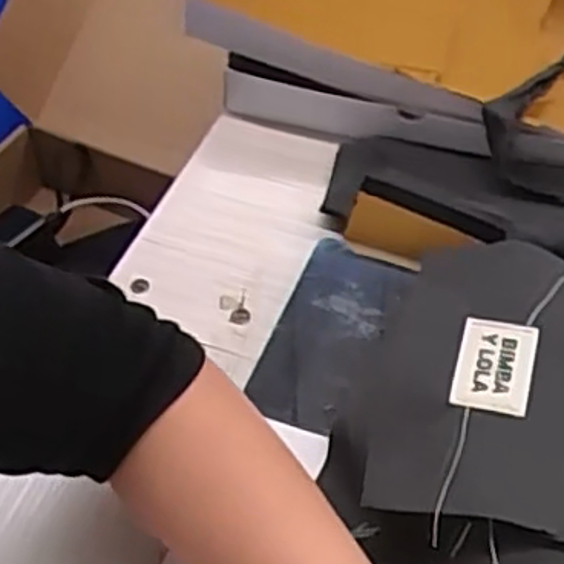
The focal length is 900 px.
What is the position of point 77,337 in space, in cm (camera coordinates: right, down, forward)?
(-8.4, 2.3, 37.2)

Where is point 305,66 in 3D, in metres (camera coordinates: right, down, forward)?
(0.017, -0.150, 0.637)

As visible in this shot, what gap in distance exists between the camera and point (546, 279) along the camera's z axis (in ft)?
1.47

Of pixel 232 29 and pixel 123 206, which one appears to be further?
pixel 123 206

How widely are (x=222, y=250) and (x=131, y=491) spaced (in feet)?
0.72

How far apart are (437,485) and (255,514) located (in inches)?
3.17

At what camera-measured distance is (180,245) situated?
59.1 cm

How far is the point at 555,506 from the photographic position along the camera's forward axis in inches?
14.73

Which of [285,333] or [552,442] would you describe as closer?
[552,442]

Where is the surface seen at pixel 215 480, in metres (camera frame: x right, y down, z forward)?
(-0.029, 0.085, 0.385)

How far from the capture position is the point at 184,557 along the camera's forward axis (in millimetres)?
396

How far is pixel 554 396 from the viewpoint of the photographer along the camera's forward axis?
0.41m

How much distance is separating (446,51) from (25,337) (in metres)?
0.49

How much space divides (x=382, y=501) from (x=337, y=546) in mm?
35

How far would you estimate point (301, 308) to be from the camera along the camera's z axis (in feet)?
1.72

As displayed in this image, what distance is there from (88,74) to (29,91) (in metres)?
0.06

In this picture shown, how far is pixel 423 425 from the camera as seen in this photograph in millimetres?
409

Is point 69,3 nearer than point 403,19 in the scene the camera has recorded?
No

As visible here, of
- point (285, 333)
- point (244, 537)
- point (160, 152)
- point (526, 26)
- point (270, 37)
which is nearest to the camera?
point (244, 537)

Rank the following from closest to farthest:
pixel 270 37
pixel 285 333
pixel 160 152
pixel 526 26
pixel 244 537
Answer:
pixel 244 537 → pixel 285 333 → pixel 270 37 → pixel 526 26 → pixel 160 152

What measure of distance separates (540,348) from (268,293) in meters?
0.19

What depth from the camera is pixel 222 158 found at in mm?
650

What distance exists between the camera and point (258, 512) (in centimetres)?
38.0
